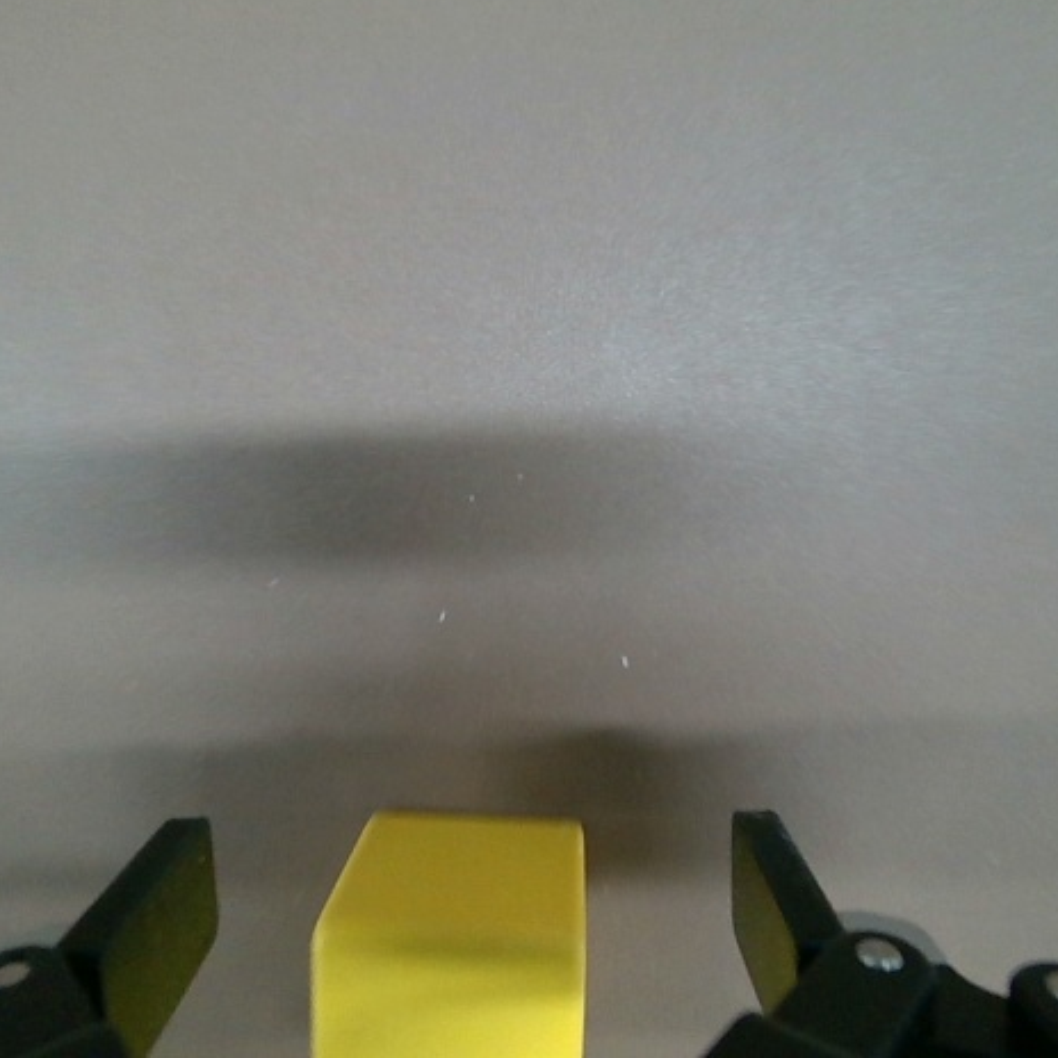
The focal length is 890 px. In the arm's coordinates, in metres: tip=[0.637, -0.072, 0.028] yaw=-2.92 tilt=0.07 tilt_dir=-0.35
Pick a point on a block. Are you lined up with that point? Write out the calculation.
Block: pixel (452, 922)
Spot straight below the gripper: (492, 767)
Offset right in the picture ≈ -0.004 m
Offset up in the picture ≈ -0.015 m
Picture right, in the arm's axes = (cos(yaw), sin(yaw)) = (cos(-2.92), sin(-2.92)) = (-0.976, -0.220)
Picture up, in the arm's axes = (-sin(yaw), cos(yaw)) = (0.220, -0.976)
Move = offset right · picture right + offset up · picture up = -0.004 · (-0.976, -0.220) + (-0.015) · (0.220, -0.976) = (0.001, 0.016) m
Goal = tip + move = (0.637, -0.072) + (0.001, 0.016) = (0.638, -0.056) m
Distance to move = √(0.001² + 0.016²) = 0.016 m
Lined up (within 0.02 m)? 0.016 < 0.02, so yes
